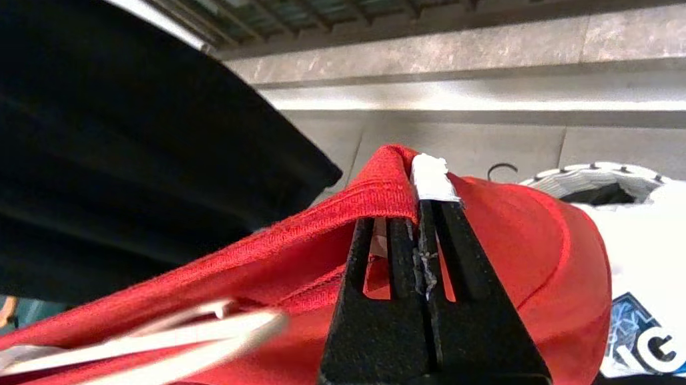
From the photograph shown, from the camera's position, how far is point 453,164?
1070 millimetres

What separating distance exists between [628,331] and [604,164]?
0.21 m

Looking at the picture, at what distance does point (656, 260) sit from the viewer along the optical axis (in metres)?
0.44

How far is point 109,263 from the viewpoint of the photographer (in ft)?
1.83

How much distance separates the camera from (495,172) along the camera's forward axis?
987 mm

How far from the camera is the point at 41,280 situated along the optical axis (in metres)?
0.52

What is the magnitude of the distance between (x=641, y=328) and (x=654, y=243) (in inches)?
3.68

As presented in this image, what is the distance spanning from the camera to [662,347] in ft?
1.41

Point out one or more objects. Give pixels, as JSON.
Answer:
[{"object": "white label", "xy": [432, 178]}]

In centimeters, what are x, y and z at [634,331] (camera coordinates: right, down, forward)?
(31.6, 15.1, 45.0)

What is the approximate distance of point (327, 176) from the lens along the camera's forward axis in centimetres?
66.5

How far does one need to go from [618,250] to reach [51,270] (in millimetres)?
654

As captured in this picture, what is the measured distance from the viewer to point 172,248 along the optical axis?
1.886 feet

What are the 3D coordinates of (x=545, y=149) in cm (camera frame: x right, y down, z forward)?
(44.6, -9.5, 92.2)
